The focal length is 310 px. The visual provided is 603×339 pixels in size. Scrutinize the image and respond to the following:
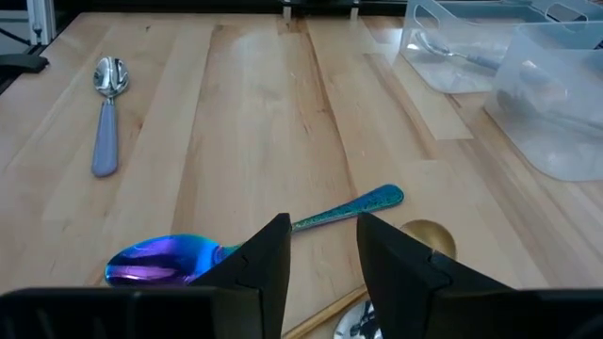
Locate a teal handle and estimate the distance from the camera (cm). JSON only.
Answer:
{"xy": [379, 198], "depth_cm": 24.0}

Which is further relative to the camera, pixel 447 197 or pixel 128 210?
pixel 447 197

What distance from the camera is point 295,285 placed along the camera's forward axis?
0.635ft

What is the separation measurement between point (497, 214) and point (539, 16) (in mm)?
352

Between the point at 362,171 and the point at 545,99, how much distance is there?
0.554 feet

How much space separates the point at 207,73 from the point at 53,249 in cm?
23.4

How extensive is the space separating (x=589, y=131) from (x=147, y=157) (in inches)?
14.23

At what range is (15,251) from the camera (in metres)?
0.20

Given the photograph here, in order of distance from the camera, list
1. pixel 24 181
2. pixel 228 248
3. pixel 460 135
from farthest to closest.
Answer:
pixel 460 135, pixel 24 181, pixel 228 248

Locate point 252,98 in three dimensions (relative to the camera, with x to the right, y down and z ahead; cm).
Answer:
(-5.1, -7.8, 32.7)

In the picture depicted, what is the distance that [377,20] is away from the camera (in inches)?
19.39

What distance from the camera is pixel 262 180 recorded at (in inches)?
9.87

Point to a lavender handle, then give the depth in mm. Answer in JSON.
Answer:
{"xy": [106, 141], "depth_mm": 267}

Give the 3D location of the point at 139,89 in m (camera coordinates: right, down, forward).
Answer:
(-0.173, -0.088, 0.328)

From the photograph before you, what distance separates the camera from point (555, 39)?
32.1 cm

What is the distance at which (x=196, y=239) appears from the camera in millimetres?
189

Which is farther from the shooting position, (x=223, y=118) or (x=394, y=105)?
(x=394, y=105)

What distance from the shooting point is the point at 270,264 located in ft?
0.22

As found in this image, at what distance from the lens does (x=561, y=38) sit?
0.32 meters
